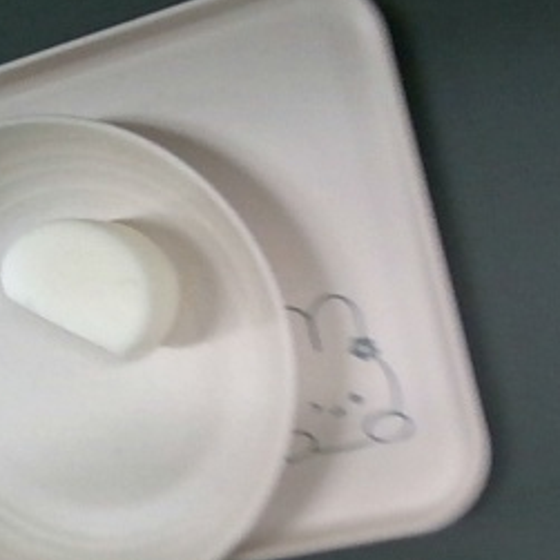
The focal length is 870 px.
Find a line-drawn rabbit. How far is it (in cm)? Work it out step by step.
Location: (349, 400)
Opposite edges: (323, 295), (352, 449)
Size in pixels = √((352 − 323)² + (449 − 295)²) = 157 px
Real size ≈ 6.2 cm
Distance = focal length × real size / size in pixels = 870 × 6.2 / 157 = 34.4 cm
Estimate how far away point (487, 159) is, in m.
0.32
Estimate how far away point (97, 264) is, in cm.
32.1
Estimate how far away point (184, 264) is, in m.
0.34
